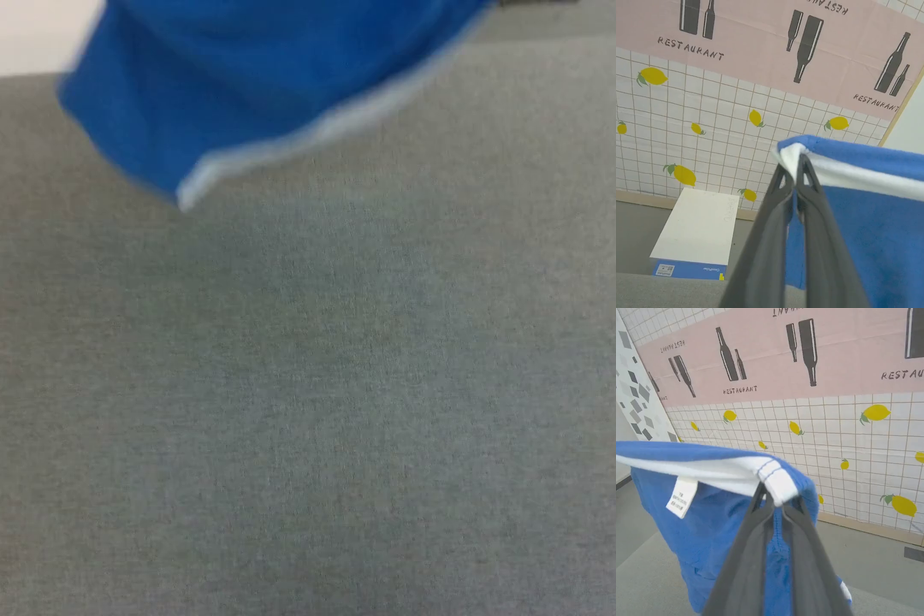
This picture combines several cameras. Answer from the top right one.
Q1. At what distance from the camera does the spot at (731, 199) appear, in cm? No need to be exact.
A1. 85 centimeters.

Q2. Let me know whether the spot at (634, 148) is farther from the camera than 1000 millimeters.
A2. No.

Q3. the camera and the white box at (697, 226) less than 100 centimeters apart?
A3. Yes.

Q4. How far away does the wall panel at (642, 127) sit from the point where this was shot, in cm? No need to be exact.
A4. 69 centimeters.

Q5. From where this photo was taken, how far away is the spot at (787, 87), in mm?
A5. 627 millimeters.

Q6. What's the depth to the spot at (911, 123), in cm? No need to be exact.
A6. 88 centimeters.

